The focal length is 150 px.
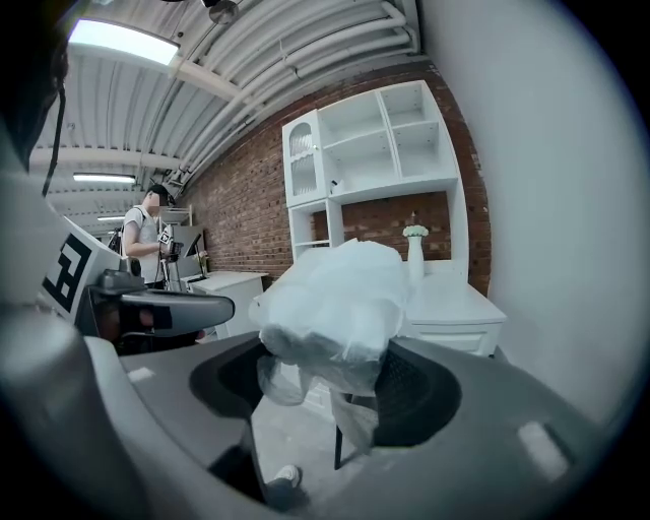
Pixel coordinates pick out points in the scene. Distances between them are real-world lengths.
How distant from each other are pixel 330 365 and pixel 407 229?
87.3 cm

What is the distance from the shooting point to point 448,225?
0.818 m

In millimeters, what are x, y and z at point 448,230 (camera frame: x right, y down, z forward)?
(809, -180, 821)

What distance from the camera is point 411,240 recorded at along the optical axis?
78.1cm

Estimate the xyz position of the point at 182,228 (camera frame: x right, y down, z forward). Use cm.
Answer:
(-212.0, -45.1, 180.3)

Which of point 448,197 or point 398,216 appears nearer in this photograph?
point 448,197

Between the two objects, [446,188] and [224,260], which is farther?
[224,260]

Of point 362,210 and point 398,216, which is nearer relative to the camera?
point 398,216

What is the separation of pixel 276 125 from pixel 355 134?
995 millimetres

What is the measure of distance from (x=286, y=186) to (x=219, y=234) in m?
1.620

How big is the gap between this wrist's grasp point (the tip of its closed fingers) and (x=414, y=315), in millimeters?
439

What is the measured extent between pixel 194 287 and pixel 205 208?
1601 mm

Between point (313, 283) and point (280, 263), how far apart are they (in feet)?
4.780

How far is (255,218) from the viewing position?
5.155ft

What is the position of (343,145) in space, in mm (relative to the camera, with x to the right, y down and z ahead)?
(122, -667, 787)

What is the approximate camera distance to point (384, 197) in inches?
35.70

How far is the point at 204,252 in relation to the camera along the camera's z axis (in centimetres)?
157.8

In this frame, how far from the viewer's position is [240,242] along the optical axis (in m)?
1.744

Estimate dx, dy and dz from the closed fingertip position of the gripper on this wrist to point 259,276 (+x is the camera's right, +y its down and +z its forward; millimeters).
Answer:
(-624, 134, 1339)

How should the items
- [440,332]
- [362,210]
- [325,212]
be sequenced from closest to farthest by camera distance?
[440,332] < [362,210] < [325,212]

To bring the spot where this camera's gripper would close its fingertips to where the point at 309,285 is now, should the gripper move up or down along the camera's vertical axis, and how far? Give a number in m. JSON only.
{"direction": "up", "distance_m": 0.040}

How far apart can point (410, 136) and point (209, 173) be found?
9.299ft

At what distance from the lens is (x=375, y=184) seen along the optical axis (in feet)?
2.348

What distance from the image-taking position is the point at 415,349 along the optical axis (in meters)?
0.053

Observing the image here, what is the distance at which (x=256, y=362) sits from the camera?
0.065m

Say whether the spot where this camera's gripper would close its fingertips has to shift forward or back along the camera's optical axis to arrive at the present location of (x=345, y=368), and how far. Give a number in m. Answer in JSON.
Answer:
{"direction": "back", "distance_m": 0.043}

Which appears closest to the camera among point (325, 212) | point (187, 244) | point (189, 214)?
point (325, 212)
